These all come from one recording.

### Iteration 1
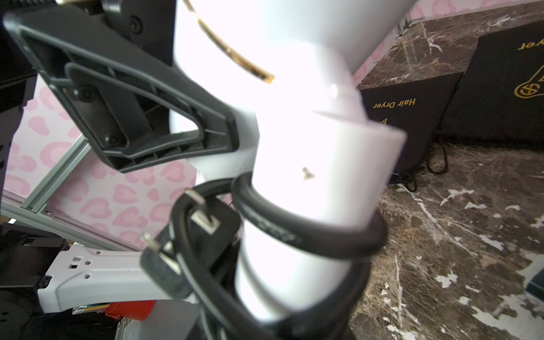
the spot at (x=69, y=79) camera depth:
75 millimetres
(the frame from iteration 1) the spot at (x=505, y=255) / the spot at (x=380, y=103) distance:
354 millimetres
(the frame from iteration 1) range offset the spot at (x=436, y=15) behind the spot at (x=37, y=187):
154 millimetres

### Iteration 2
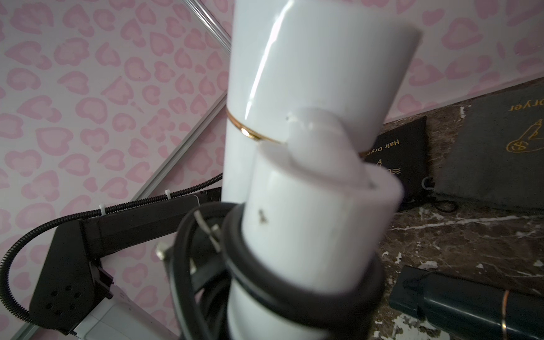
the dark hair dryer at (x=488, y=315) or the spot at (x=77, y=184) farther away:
the spot at (x=77, y=184)
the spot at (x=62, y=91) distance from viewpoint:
553 millimetres
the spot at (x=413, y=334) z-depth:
302 millimetres
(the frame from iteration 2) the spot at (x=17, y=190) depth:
496 millimetres
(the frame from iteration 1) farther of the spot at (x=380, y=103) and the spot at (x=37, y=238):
the spot at (x=380, y=103)
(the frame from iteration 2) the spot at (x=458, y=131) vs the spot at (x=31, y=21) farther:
the spot at (x=31, y=21)
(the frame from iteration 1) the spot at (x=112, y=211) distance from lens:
549 millimetres
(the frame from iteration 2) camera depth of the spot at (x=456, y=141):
430 millimetres
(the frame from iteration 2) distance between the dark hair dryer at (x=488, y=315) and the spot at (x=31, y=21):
1030 millimetres
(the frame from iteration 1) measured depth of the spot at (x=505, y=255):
253 millimetres
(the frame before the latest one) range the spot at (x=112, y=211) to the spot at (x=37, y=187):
154 millimetres
